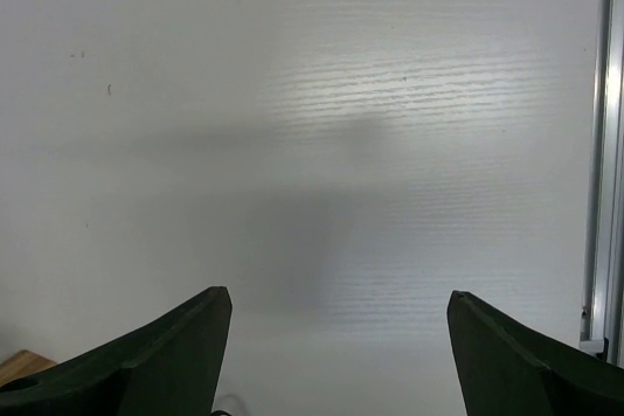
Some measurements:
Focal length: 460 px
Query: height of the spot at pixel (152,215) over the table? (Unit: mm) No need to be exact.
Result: 0 mm.
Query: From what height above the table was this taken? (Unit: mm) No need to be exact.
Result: 298 mm.
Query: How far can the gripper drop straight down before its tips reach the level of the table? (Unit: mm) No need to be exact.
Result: 158 mm.
